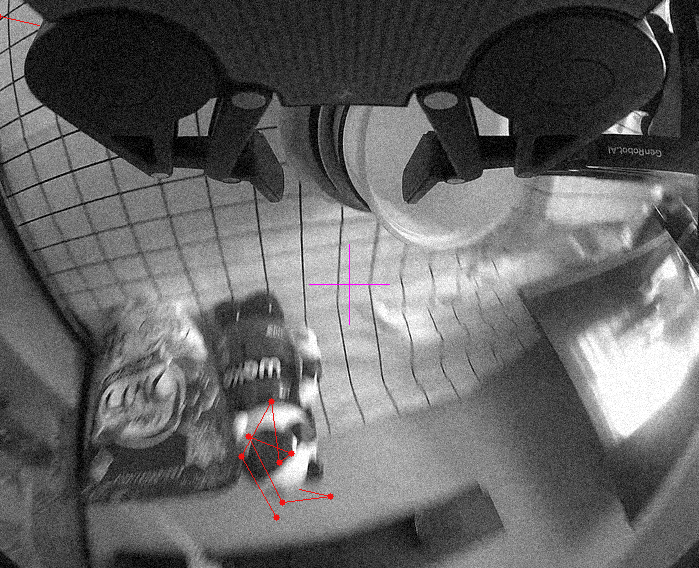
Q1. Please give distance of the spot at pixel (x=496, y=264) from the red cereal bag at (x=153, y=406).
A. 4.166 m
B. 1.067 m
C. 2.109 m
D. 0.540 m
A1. D

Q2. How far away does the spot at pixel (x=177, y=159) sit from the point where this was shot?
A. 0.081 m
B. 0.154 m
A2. A

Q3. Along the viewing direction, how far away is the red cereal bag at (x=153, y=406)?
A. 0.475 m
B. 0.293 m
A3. B

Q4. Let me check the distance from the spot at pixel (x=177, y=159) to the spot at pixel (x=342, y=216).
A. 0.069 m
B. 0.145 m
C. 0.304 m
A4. C

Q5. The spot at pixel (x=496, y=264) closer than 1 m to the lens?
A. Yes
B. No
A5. A

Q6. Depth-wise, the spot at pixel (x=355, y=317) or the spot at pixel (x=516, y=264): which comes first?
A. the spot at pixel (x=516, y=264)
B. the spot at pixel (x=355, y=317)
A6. B

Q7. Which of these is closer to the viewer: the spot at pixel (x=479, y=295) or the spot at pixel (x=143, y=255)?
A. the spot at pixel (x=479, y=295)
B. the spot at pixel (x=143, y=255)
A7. B

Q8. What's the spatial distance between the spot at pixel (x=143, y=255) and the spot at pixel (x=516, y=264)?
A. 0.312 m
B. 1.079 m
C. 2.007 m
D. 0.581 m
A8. D

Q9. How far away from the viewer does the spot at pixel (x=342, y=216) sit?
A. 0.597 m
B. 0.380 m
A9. B

